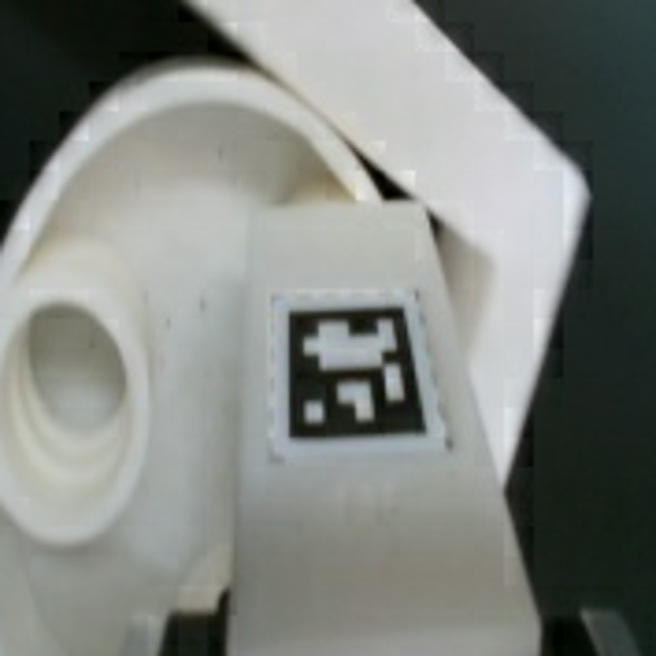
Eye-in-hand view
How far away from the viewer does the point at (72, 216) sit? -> 0.132m
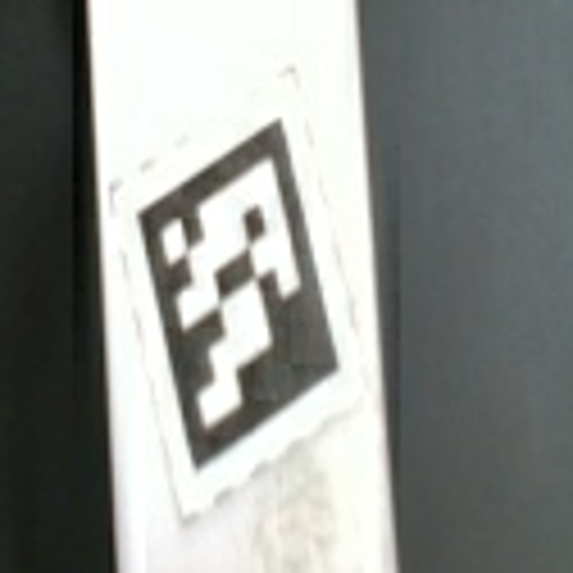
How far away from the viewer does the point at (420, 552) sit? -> 0.127m
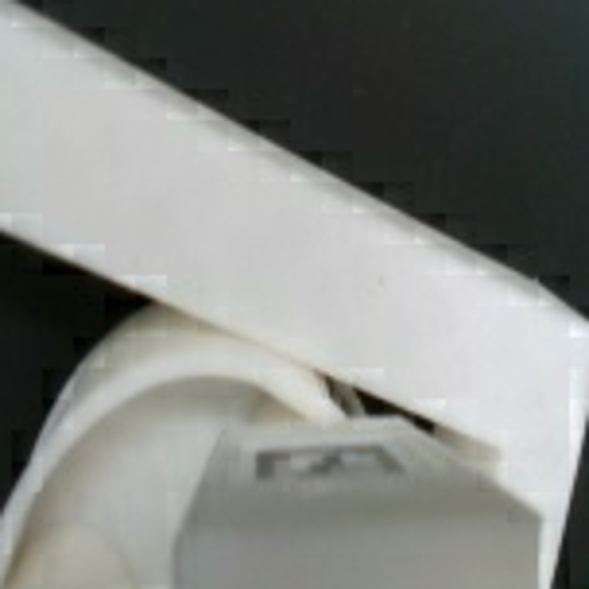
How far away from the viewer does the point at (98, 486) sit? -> 0.113m
